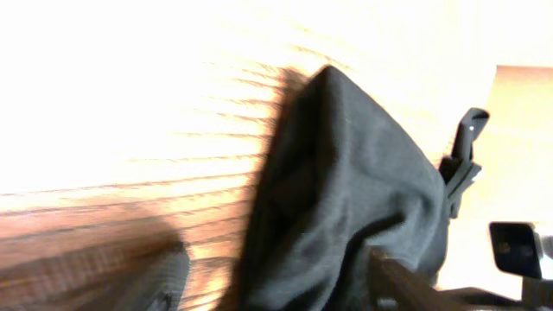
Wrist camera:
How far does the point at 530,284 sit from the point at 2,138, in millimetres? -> Approximately 310 mm.
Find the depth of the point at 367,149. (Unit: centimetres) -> Approximately 13.6 cm.
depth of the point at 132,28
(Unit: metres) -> Approximately 0.068 m.
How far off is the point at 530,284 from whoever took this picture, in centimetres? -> Approximately 21.2 cm.
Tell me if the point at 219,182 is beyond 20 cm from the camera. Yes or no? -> No.
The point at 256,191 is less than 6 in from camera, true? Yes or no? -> Yes.
